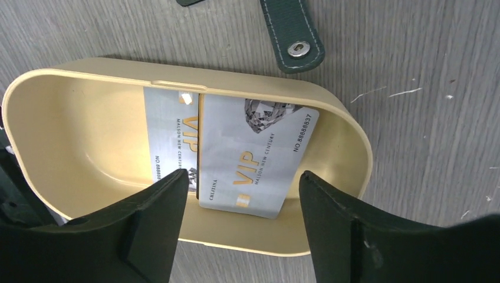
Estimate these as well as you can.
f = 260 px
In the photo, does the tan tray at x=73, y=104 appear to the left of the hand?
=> Yes.
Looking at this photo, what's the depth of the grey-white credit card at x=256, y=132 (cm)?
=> 15.0 cm, roughly.
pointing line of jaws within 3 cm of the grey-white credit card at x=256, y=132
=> Yes.
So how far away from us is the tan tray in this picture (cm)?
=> Roughly 16.3 cm.
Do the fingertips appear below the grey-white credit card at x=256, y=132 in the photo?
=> Yes.
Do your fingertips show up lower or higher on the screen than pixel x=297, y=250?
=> In the photo, the fingertips appear higher than pixel x=297, y=250.
